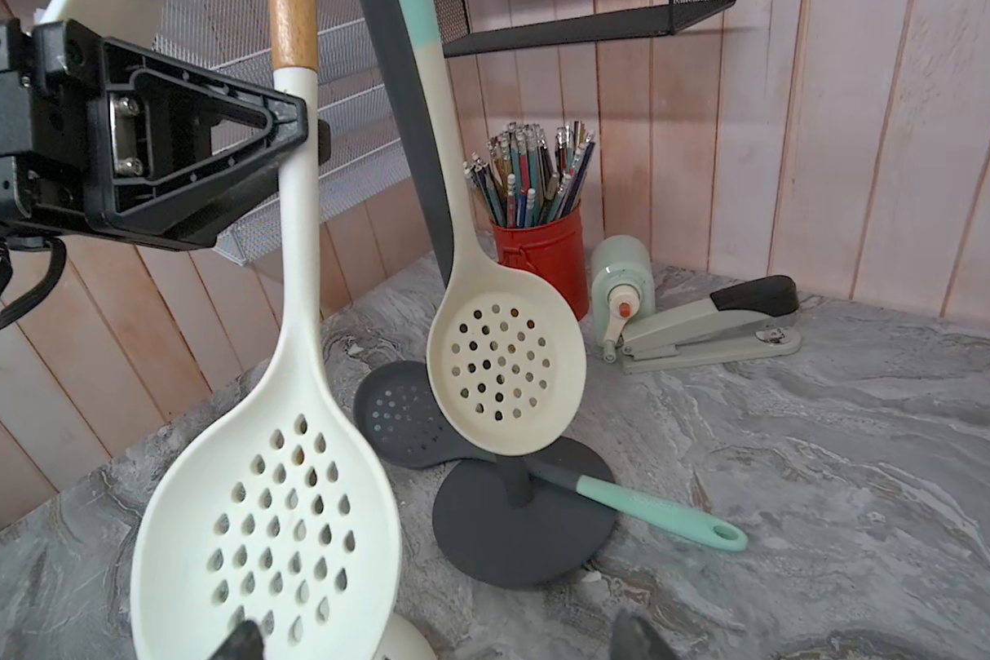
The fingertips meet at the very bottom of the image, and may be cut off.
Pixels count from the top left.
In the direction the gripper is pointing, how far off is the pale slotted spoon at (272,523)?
Approximately 8.4 centimetres.

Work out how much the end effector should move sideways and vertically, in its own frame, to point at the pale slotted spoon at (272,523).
Move 6.3 centimetres to the left and 5.4 centimetres down.

